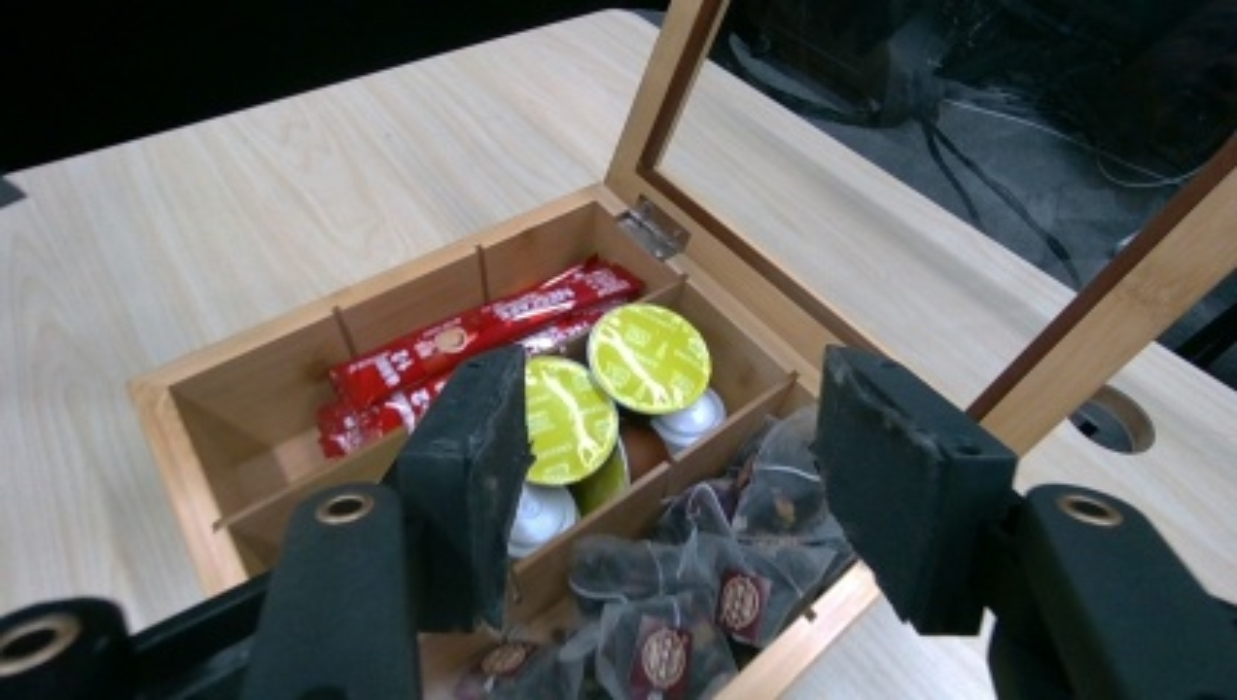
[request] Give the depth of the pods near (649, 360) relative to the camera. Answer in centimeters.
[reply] about 26.6 cm
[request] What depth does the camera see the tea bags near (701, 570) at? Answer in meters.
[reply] about 0.228 m
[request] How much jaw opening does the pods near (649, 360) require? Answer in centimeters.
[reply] about 5.4 cm
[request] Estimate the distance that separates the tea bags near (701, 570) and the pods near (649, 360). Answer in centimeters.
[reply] about 8.6 cm
